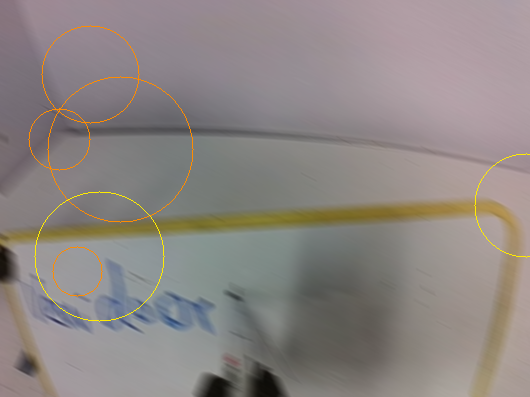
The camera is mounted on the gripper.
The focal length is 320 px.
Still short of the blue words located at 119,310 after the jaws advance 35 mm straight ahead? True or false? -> true
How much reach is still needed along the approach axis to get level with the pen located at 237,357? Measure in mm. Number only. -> 10
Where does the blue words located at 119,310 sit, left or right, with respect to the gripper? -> left
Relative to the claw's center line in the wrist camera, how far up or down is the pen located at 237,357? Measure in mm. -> up by 5
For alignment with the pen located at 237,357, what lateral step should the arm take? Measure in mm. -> left by 3
